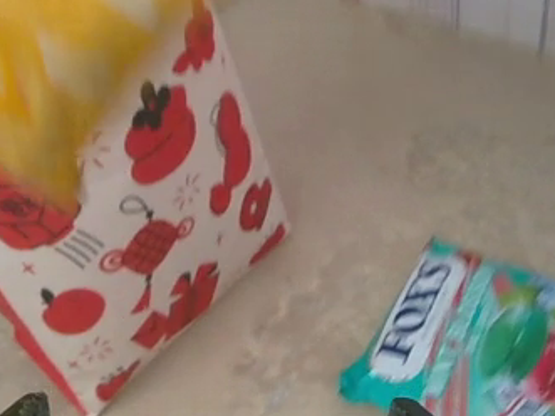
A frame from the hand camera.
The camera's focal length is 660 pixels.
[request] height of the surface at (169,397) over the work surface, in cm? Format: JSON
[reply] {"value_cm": 0.0}
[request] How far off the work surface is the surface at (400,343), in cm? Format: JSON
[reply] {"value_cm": 2.9}
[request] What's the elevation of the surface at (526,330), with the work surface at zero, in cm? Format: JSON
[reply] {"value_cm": 3.2}
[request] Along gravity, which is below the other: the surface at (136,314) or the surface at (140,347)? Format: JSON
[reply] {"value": "surface at (140,347)"}
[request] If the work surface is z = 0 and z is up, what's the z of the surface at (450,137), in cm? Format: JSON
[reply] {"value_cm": 0.0}
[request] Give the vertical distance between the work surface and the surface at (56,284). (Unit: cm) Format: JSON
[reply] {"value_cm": 12.4}
